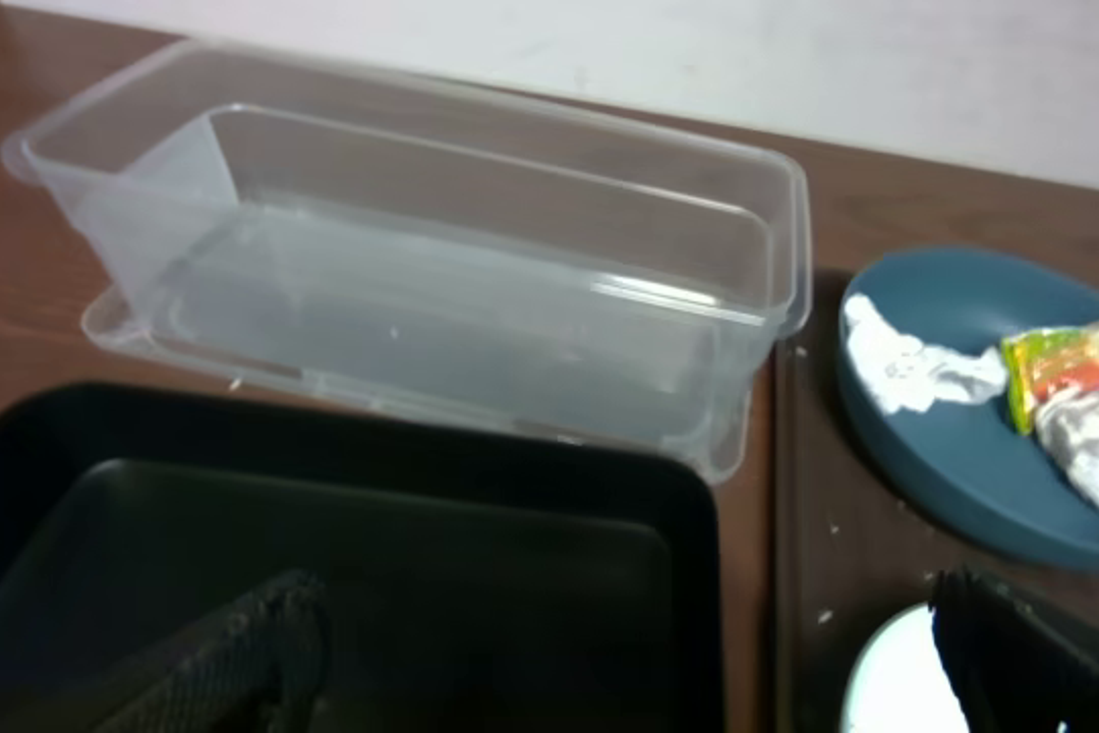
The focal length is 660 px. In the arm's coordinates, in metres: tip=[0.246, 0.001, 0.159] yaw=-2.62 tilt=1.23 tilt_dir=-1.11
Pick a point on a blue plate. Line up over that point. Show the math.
Blue plate: at (959, 296)
Going straight down, the gripper lands: below the image
Error right in the image: about 0.227 m
Error up in the image: about 0.269 m
Image right, in the arm's axes = (cos(yaw), sin(yaw)) = (cos(-2.62), sin(-2.62)) = (-0.867, -0.498)
Image up, in the arm's axes = (-sin(yaw), cos(yaw)) = (0.498, -0.867)
Move = error right * image right + error up * image up = 0.227 * (-0.867, -0.498) + 0.269 * (0.498, -0.867) = (-0.063, -0.346) m
Target = tip + move = (0.246, 0.001) + (-0.063, -0.346) = (0.183, -0.345) m
Length of the move = sqrt((-0.063)^2 + (-0.346)^2) = 0.352 m
Lined up before moving (within 0.02 m)? 0.352 >= 0.02, so no
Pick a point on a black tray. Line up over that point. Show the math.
Black tray: at (511, 556)
Going straight down, the gripper lands: below the image
Error right in the image: about -0.021 m
Error up in the image: about 0.090 m
Image right, in the arm's axes = (cos(yaw), sin(yaw)) = (cos(-2.62), sin(-2.62)) = (-0.867, -0.498)
Image up, in the arm's axes = (-sin(yaw), cos(yaw)) = (0.498, -0.867)
Move = error right * image right + error up * image up = -0.021 * (-0.867, -0.498) + 0.090 * (0.498, -0.867) = (0.063, -0.068) m
Target = tip + move = (0.246, 0.001) + (0.063, -0.068) = (0.309, -0.067) m
Length of the move = sqrt(0.063^2 + (-0.068)^2) = 0.093 m
Lined up before moving (within 0.02 m)? 0.093 >= 0.02, so no
